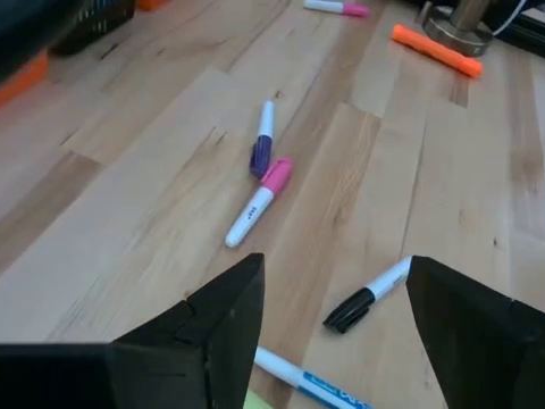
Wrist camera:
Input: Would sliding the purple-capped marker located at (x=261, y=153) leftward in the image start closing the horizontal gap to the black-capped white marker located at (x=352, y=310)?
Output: no
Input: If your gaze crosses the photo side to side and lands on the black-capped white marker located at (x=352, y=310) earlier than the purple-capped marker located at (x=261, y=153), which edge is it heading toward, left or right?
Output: left
